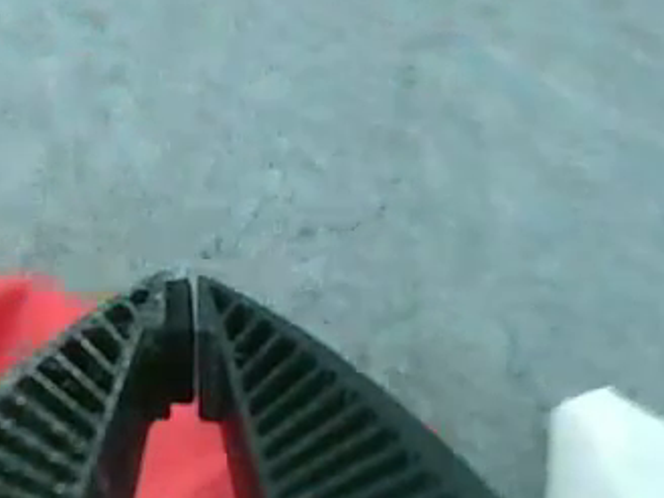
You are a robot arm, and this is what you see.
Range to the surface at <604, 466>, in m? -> It's 0.202m away.
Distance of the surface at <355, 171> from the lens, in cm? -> Its depth is about 24.3cm.
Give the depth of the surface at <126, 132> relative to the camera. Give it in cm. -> It's roughly 23.4cm from the lens.
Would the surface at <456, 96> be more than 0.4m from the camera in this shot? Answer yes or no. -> no
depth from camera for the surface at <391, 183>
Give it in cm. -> Somewhere near 24.4cm.
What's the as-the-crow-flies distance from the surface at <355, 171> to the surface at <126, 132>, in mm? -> My estimate is 61mm.
